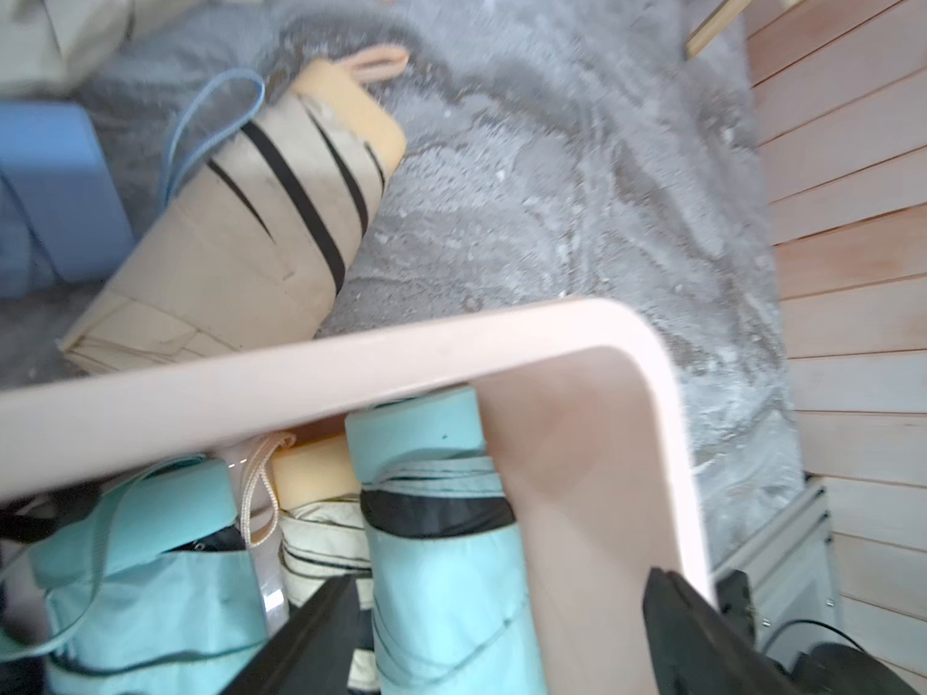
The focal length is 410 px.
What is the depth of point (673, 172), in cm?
37.3
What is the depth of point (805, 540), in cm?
47.5
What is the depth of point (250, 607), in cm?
15.5
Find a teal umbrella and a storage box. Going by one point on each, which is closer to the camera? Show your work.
Teal umbrella: pixel (443, 616), depth ~ 13.4 cm
Storage box: pixel (370, 363), depth ~ 7.2 cm
Depths: 7.2 < 13.4
Closer to the camera: storage box
